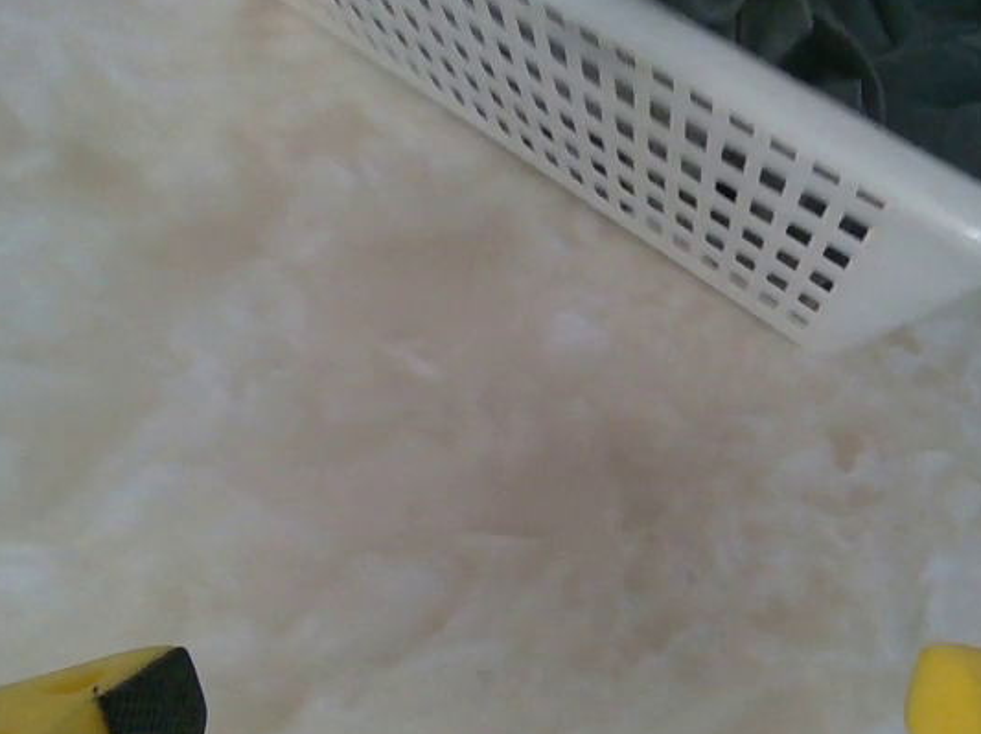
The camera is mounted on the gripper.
on the wrist cam picture how far up or down is the white basket seen at (x=698, y=137) from where the fingers aim
Answer:
up by 57mm
How should I move, left or right, to get my gripper in line with the white basket seen at (x=698, y=137)?
Answer:
right
How much approach distance remains between the fingertips and the white basket seen at (x=698, y=137)?
Answer:
112mm
